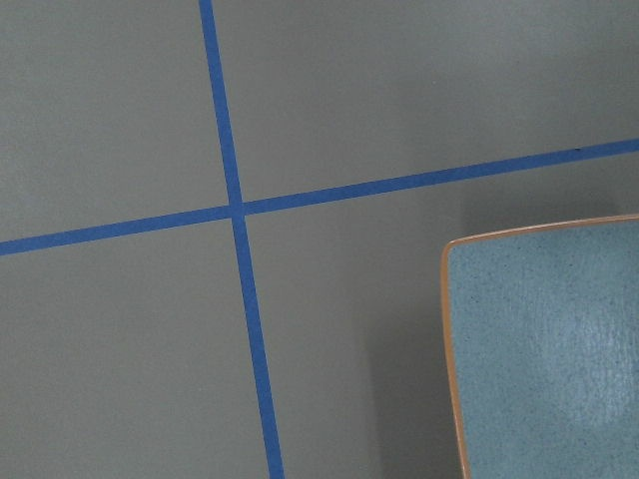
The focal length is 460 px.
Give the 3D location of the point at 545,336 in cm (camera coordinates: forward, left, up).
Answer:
(29.3, -14.3, -6.0)

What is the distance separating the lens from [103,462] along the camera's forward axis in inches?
12.87

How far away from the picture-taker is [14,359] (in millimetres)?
335

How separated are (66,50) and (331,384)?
33.3 cm

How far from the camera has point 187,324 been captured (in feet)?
1.118

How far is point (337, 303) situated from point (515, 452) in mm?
148

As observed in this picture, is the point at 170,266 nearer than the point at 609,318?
No

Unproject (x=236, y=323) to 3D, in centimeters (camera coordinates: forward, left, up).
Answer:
(34.2, 6.2, -6.1)

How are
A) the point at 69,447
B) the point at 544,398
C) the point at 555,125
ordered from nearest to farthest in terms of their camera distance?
1. the point at 544,398
2. the point at 69,447
3. the point at 555,125

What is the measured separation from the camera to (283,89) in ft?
1.202

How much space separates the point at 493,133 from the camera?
365 millimetres

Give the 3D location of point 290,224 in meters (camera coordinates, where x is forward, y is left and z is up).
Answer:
(0.352, 0.022, 0.013)

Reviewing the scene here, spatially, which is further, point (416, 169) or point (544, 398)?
point (416, 169)

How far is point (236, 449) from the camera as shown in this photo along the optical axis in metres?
0.330

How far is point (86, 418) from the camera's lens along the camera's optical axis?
1.085 feet

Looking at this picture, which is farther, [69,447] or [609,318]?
[69,447]

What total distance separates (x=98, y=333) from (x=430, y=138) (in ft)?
0.955

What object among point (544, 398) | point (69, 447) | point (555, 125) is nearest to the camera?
point (544, 398)

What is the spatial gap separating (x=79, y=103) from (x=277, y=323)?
0.231 meters

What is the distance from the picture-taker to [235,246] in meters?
0.349

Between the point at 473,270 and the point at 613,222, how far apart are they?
9.8 centimetres

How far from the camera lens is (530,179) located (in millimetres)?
361

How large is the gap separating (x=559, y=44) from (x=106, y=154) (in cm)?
37.2
